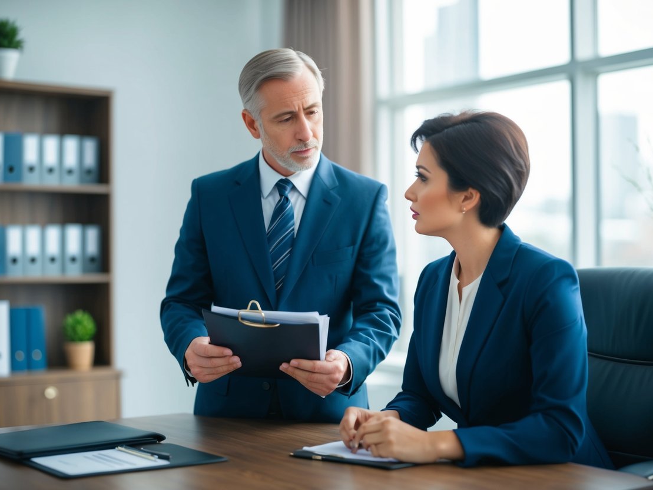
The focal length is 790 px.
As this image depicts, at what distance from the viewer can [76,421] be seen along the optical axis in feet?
12.7

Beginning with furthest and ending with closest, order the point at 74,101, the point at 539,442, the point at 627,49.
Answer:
the point at 74,101
the point at 627,49
the point at 539,442

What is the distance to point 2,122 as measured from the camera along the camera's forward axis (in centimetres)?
406

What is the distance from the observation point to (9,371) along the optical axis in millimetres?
3834

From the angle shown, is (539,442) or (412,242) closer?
(539,442)

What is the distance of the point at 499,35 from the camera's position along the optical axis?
13.0 feet

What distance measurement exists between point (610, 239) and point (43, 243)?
2.73m

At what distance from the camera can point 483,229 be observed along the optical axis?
1769mm

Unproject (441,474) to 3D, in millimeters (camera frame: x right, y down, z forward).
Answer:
(205, 408, 1404)

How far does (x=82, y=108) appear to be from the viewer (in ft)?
14.0

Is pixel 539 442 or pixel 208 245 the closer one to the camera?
pixel 539 442

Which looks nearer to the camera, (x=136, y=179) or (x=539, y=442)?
(x=539, y=442)

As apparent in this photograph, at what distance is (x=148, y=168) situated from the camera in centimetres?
464

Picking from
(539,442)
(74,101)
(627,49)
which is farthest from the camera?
(74,101)

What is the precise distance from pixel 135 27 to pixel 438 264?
3280 mm

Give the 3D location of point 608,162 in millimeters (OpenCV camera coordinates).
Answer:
(1252, -367, 3499)

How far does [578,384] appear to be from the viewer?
5.04 feet

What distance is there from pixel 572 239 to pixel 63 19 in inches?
116

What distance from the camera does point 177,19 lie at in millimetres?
4757

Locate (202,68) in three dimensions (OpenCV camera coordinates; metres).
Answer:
(-0.76, -1.08, 4.84)

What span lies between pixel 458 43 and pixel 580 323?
2.86m

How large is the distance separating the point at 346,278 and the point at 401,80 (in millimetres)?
2615

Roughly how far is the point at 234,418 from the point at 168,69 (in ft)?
10.3
